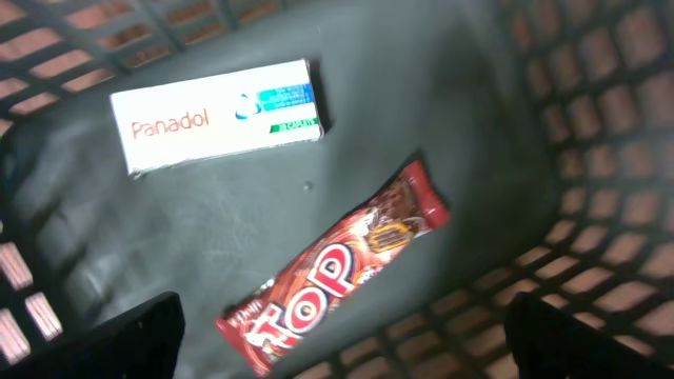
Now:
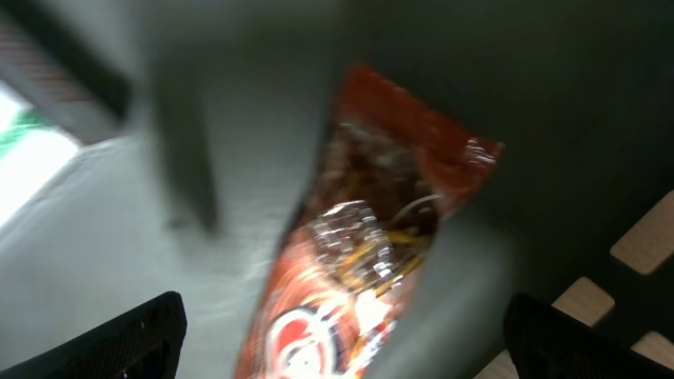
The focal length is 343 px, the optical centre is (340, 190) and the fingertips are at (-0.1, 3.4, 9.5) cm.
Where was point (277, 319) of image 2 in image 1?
[330, 245]
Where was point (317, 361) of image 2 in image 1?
[339, 271]
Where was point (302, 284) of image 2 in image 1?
[350, 234]
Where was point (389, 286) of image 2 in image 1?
[386, 249]
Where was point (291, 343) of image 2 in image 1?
[330, 258]
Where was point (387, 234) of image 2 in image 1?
[398, 224]
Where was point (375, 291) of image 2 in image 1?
[380, 249]
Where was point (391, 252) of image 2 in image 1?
[395, 233]
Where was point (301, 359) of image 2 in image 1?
[332, 268]
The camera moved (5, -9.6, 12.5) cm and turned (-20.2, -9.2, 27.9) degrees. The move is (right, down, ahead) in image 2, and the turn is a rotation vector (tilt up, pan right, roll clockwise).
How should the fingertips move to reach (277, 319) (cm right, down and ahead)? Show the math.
Same point in image 1: (330, 245)
Lens distortion: small
Corrected for the turn = (330, 245) rotated by (20.2, 9.2, -27.9) degrees = (382, 112)
Disparity in y = 112 - 319 = -207 px
Pixels from centre = 112 - 190 = -78 px
Depth = (focal length · move down - pixels from centre · move ahead) / disparity = (343 · (-9.6) - (-78) · 12.5) / (-207) = (-3292.8 - (-975)) / (-207) = -2317.8 / (-207) = 11.2 cm
Right of the camera = (x - centre x) · depth / focal length = (277 - 340) · 11.2 / 343 = -2.1 cm
Down from the camera = (y - centre y) · depth / focal length = (319 - 190) · 11.2 / 343 = 4.2 cm
From the fingertips = (right, down, depth) - fingertips = (-2.1, 4.2, 11.2) - (-0.1, 3.4, 9.5) = (-2.0, 0.8, 1.7) cm
If I closed now, would that point be between the fingertips? maybe
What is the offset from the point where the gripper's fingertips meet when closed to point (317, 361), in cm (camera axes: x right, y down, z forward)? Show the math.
Same point in image 1: (339, 271)
Lens distortion: small
Corrected for the turn = (339, 271) rotated by (20.2, 9.2, -27.9) degrees = (402, 131)
Disparity in y = 131 - 361 = -230 px
Pixels from centre = 131 - 190 = -59 px
Depth = (focal length · move down - pixels from centre · move ahead) / disparity = (343 · (-9.6) - (-59) · 12.5) / (-230) = (-3292.8 - (-737.5)) / (-230) = -2555.3 / (-230) = 11.1 cm
Right of the camera = (x - centre x) · depth / focal length = (317 - 340) · 11.1 / 343 = -0.7 cm
Down from the camera = (y - centre y) · depth / focal length = (361 - 190) · 11.1 / 343 = 5.5 cm
From the fingertips = (right, down, depth) - fingertips = (-0.7, 5.5, 11.1) - (-0.1, 3.4, 9.5) = (-0.6, 2.1, 1.6) cm
If I closed now, would that point be between the fingertips? no
